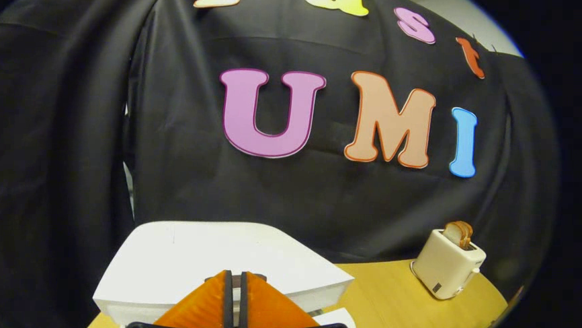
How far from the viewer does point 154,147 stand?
1.915ft

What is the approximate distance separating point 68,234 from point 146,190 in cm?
32.4

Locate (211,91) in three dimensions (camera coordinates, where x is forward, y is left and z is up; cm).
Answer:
(63.8, 24.8, 27.5)

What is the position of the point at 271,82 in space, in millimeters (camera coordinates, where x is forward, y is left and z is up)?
(649, 49, 298)

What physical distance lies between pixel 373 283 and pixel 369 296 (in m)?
0.069

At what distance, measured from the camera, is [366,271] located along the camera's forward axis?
0.580 metres

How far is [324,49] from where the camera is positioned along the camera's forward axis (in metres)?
0.627

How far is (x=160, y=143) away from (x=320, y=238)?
66.9 cm

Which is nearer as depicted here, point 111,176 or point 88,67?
point 88,67

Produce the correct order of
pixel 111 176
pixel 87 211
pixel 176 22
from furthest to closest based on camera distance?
pixel 176 22, pixel 111 176, pixel 87 211

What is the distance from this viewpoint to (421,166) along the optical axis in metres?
0.705

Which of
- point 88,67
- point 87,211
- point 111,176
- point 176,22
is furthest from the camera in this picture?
point 176,22

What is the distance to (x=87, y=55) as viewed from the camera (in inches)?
11.64

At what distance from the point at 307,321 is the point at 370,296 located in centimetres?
52.2

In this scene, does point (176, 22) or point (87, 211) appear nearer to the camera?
point (87, 211)

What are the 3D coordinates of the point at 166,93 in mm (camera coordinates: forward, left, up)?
(573, 382, 268)

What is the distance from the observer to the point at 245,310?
0.285ft

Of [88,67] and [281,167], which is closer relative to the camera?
[88,67]

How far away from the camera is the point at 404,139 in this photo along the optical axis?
689 millimetres

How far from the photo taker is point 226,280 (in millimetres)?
120

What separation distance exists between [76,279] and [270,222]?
0.685 metres

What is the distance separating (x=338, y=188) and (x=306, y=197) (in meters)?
0.114

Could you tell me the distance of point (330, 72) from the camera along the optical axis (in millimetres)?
640
